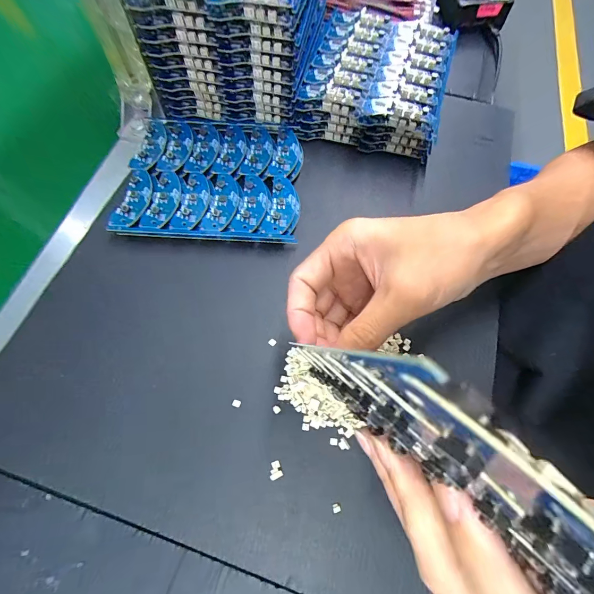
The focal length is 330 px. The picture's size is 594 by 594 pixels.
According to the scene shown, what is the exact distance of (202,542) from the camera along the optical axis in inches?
8.24

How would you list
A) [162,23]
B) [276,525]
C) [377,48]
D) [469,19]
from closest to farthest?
[276,525]
[162,23]
[377,48]
[469,19]

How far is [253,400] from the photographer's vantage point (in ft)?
0.803

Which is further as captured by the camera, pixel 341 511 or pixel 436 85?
pixel 436 85

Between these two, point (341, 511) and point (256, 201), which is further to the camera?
point (256, 201)

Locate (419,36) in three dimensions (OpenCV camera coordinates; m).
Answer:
(0.130, -0.276, 0.353)

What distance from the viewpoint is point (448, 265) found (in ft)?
0.557

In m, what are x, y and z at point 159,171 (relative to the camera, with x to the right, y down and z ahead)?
(-0.130, -0.119, 0.315)

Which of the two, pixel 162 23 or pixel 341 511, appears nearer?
pixel 341 511

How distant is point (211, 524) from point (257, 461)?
45mm

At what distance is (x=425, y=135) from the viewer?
0.322m

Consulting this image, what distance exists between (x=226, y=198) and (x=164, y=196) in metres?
0.055

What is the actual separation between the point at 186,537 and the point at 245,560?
40mm

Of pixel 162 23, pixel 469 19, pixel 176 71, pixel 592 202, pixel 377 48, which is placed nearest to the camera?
pixel 592 202

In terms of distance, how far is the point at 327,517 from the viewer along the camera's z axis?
8.46 inches

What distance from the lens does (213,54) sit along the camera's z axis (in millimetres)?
291

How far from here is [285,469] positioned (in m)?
0.226

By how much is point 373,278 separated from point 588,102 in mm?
242

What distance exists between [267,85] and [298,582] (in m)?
0.384

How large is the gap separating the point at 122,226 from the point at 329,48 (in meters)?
0.282

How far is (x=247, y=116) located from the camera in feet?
1.132

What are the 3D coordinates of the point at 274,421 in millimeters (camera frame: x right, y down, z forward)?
(-16, 89, 239)

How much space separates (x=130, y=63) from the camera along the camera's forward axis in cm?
31.1
